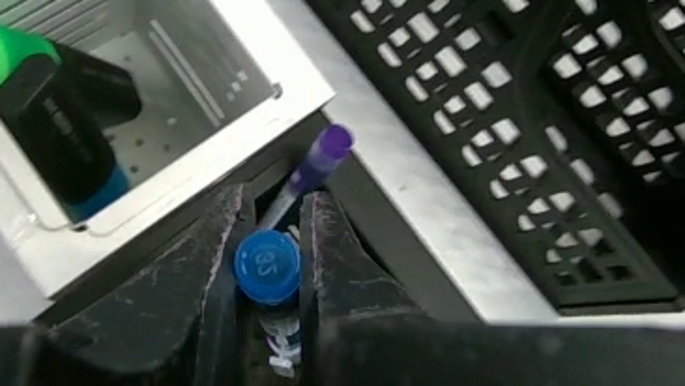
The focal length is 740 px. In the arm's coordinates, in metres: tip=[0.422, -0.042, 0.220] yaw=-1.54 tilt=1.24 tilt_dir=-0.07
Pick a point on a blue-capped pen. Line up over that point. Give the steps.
Blue-capped pen: at (268, 261)
Going straight down, the gripper lands at: (167, 303)
Error right in the image: about -0.011 m, ignoring height (the point only appears right of the landing spot because of the viewpoint)
Error up in the image: about -0.017 m, ignoring height (the point only appears above the landing spot because of the viewpoint)
Image right, in the arm's axes = (cos(yaw), sin(yaw)) = (cos(-1.54), sin(-1.54)) = (0.031, -1.000)
Image up, in the arm's axes = (-sin(yaw), cos(yaw)) = (1.000, 0.031)
Move = error right * image right + error up * image up = -0.011 * (0.031, -1.000) + (-0.017) * (1.000, 0.031) = (-0.017, 0.010) m
New position = tip + move = (0.422, -0.042) + (-0.017, 0.010) = (0.405, -0.032) m
Length of the move = sqrt((-0.017)^2 + 0.010^2) = 0.01972 m
Lined up before the move (within 0.02 m)? 0.01972 < 0.02, so yes
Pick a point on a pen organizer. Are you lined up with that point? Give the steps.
Pen organizer: at (174, 27)
Going straight down, the gripper lands at: (167, 303)
Error right in the image: about -0.014 m
Error up in the image: about 0.094 m
Image right, in the arm's axes = (cos(yaw), sin(yaw)) = (cos(-1.54), sin(-1.54)) = (0.031, -1.000)
Image up, in the arm's axes = (-sin(yaw), cos(yaw)) = (1.000, 0.031)
Move = error right * image right + error up * image up = -0.014 * (0.031, -1.000) + 0.094 * (1.000, 0.031) = (0.094, 0.017) m
New position = tip + move = (0.422, -0.042) + (0.094, 0.017) = (0.516, -0.025) m
Length of the move = sqrt(0.094^2 + 0.017^2) = 0.096 m
Lined up (within 0.02 m)? 0.096 >= 0.02, so no
